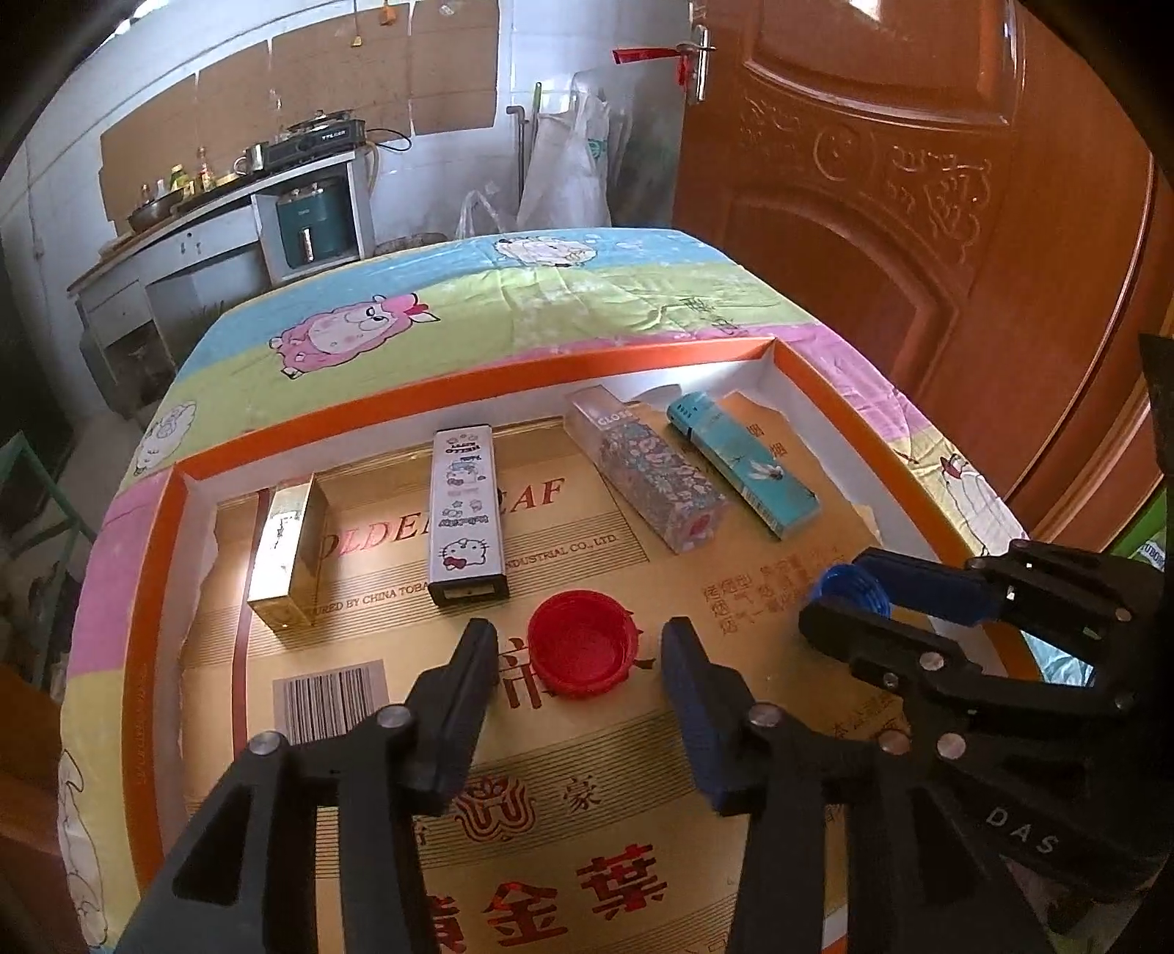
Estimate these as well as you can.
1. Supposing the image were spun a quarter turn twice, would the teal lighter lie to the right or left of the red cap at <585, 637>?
left
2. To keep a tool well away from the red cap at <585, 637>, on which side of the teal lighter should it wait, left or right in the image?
right
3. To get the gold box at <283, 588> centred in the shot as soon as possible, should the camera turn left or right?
left
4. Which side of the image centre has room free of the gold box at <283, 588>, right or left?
right
